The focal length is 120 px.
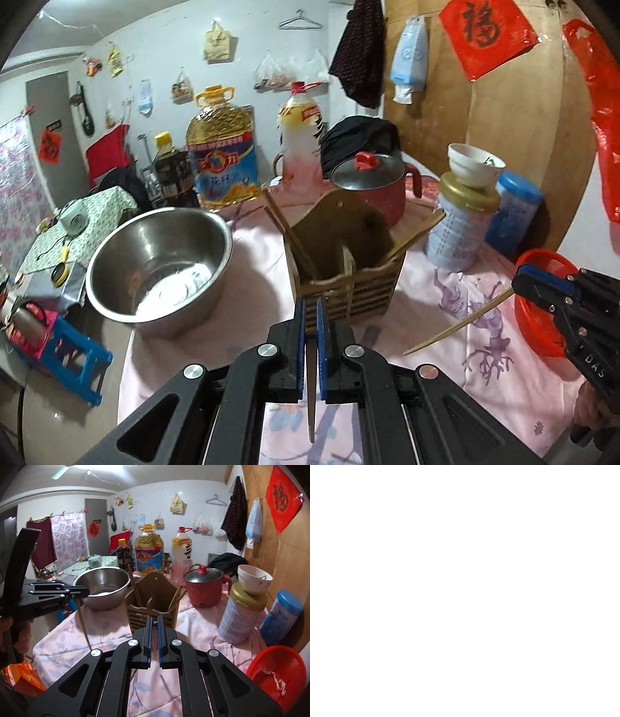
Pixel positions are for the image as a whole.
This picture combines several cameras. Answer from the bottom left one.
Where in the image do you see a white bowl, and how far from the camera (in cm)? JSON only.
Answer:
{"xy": [253, 579], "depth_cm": 21.8}

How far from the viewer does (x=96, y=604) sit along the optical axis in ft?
1.436

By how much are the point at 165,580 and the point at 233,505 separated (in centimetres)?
120.7

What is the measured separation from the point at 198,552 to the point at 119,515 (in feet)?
7.400

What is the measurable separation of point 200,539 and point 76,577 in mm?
2421

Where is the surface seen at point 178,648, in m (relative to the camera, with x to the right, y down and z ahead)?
(0.016, 0.040, 0.072)

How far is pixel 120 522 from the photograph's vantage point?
2.754 meters

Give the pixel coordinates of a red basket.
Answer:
(277, 674)

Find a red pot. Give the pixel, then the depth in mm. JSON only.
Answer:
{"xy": [205, 589], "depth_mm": 413}

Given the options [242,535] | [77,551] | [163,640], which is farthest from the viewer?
[77,551]

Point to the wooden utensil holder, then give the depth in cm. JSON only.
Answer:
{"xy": [153, 608], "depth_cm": 33.6}

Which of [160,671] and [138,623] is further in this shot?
[138,623]

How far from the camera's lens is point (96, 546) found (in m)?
2.668

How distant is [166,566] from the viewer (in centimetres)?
245.6

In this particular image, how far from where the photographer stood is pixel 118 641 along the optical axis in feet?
1.142

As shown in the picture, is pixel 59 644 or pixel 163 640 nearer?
pixel 163 640

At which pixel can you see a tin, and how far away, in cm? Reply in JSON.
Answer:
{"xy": [240, 618], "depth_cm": 26.5}

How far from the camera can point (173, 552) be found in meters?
0.565

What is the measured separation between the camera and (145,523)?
2.527 m

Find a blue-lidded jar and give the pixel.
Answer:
[281, 618]

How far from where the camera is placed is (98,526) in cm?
255.7

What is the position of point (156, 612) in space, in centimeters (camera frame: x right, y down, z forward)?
(0.3, 6.1, 30.3)

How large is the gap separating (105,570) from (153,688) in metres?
0.582
